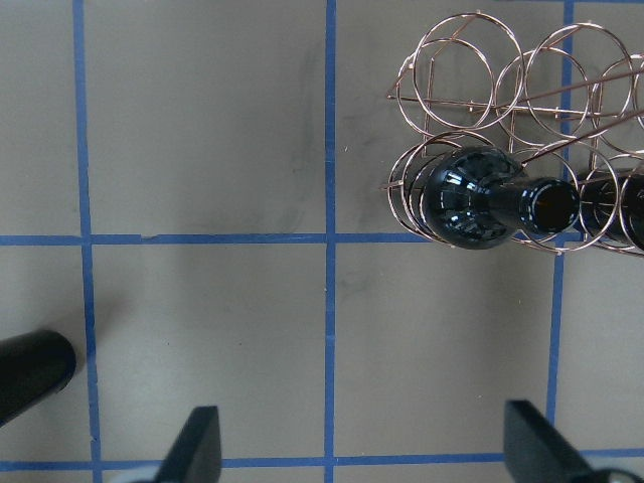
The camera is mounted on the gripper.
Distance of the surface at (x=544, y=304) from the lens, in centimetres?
48.8cm.
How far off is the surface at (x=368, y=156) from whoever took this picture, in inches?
18.4in.
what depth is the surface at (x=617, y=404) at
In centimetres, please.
50.1cm.
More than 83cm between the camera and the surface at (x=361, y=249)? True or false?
False.
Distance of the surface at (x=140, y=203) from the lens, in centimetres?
46.4cm.
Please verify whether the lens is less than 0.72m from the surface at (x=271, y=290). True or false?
True.
